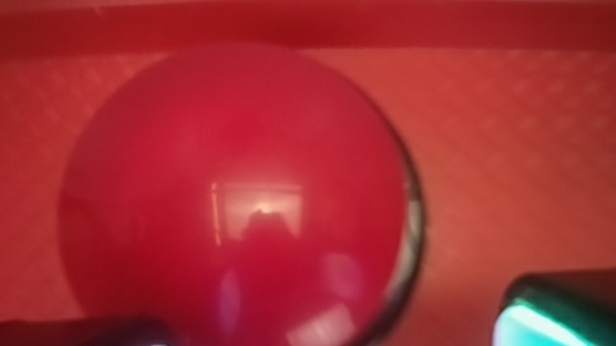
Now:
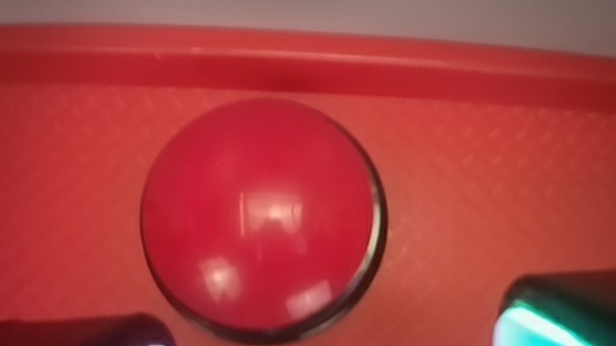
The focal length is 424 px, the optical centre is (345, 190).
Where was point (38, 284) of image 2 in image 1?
out of view
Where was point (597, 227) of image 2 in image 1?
out of view
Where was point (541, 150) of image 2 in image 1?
out of view
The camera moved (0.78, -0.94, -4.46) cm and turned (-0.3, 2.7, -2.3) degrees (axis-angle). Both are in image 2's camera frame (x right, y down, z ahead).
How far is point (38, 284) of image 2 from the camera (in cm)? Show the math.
Match in image 1: out of view, so can't triangulate
Estimated depth ≈ 16.0 cm
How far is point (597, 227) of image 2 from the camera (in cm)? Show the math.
Match in image 1: out of view, so can't triangulate
Estimated depth ≈ 18.2 cm
